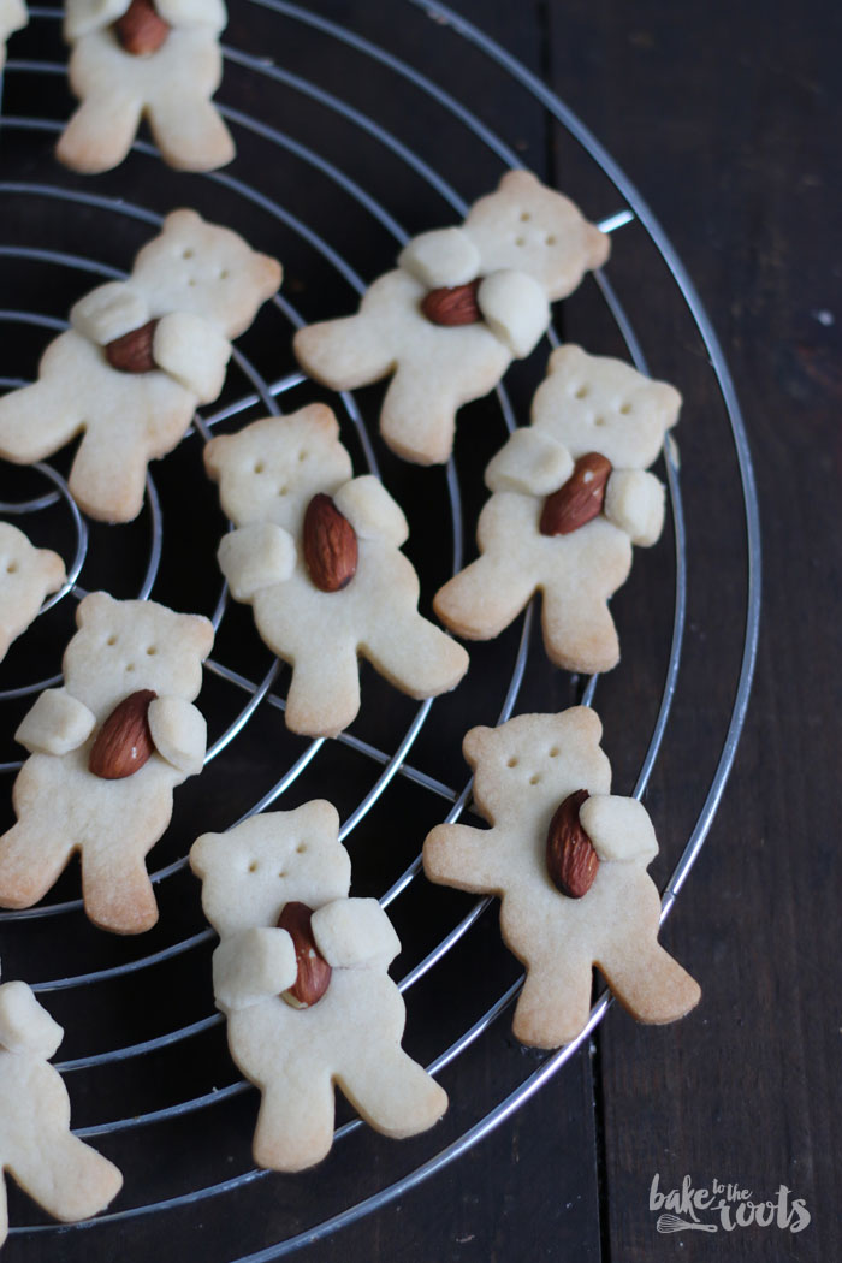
1. How much jaw opening does the whole almond at (x=570, y=849) require in cm? Number only.
1.0
2. Real size comparison: the whole almond at (x=570, y=849) versus the teddy bear cookie at (x=307, y=984). Which is bigger?
teddy bear cookie
3. To grasp the cookie bear head at (x=272, y=866), what opening width is needed in cm? Number only.
3.2
4. Measure the cookie bear leg at (x=66, y=1176) to the cookie bear head at (x=272, y=866), straight line. In cm, please. Number only.
7.6
5. what is distance of the teddy bear cookie at (x=307, y=984) to the camera
In cm, please. Number only.
39.1
6. 7.4 centimeters of clearance, enough for the teddy bear cookie at (x=307, y=984)? (yes/no)
Yes
7. What width must the gripper clear to close on the cookie bear arm at (x=253, y=967) in cm? Number only.
1.5
8. Ignore everything else; how wide is the cookie bear leg at (x=66, y=1176) in cm? Number only.
1.6
